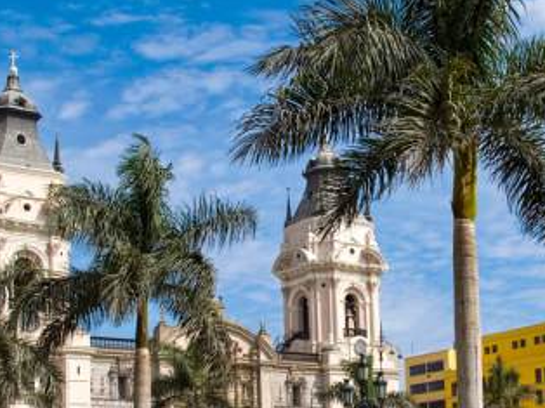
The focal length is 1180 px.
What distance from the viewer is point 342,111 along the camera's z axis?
67.4ft

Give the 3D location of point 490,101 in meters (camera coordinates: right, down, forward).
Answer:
(3.59, -1.68, 19.63)

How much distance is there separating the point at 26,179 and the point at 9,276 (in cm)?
3358

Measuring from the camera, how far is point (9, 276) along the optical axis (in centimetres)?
3438

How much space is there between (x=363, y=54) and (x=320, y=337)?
61.3m

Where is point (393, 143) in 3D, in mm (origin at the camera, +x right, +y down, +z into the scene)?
(1858, -932, 18276)

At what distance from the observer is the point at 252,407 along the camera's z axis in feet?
249

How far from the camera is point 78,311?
2660 centimetres

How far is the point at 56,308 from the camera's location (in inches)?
1054

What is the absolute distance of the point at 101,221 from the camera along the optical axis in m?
25.6

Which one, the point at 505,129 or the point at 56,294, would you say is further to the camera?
the point at 56,294

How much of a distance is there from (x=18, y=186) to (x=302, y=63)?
49229mm

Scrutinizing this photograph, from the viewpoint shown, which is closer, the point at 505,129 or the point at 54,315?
the point at 505,129

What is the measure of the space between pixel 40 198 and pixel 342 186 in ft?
163

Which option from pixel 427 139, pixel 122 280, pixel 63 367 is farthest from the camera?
pixel 63 367

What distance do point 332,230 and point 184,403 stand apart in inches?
1464

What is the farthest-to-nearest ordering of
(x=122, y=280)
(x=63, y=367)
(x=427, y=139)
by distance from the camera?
(x=63, y=367) > (x=122, y=280) > (x=427, y=139)

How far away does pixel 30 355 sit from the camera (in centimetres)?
3766

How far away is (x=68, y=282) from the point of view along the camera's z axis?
2646 centimetres

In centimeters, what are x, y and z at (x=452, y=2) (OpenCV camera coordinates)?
(307, -343, 2044)

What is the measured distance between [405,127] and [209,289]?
30.3ft

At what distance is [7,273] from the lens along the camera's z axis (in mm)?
34783

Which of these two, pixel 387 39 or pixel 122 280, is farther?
pixel 122 280
